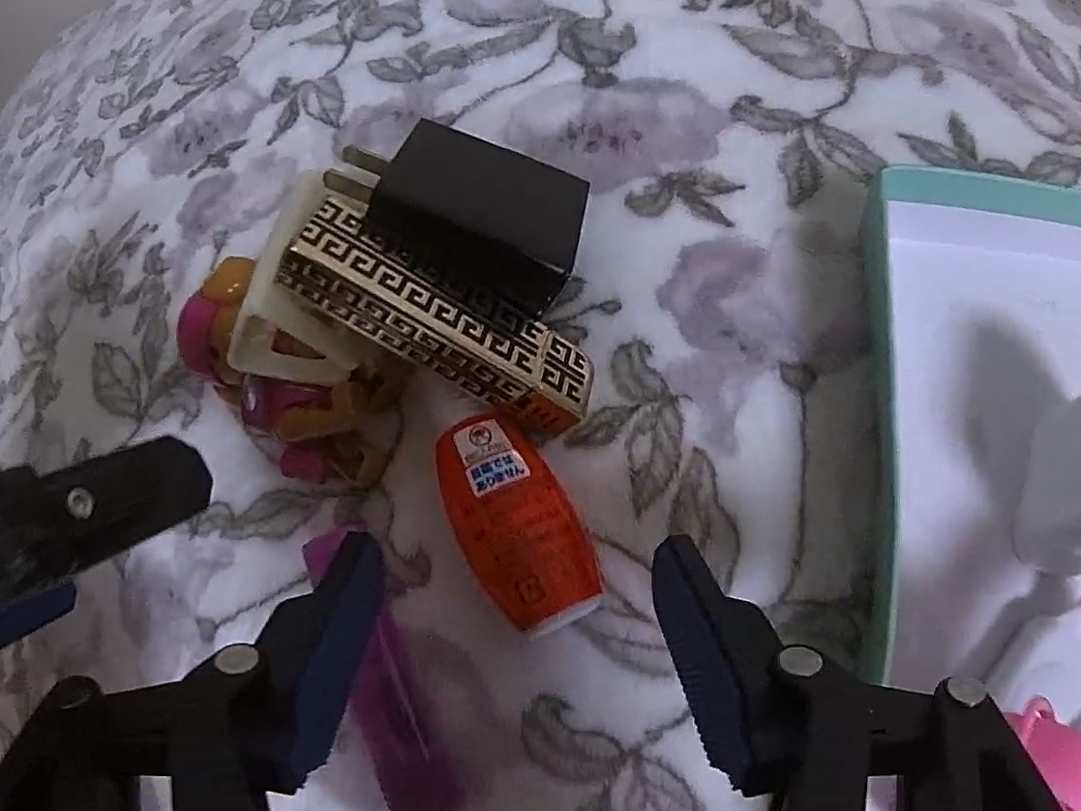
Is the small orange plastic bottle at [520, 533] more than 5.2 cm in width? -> No.
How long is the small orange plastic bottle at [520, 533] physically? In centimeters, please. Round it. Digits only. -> 5
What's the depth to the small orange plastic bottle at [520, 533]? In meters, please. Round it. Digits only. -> 0.13
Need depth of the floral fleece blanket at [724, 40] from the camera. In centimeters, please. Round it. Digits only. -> 18
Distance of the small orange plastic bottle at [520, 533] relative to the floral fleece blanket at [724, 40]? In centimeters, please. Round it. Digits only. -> 19
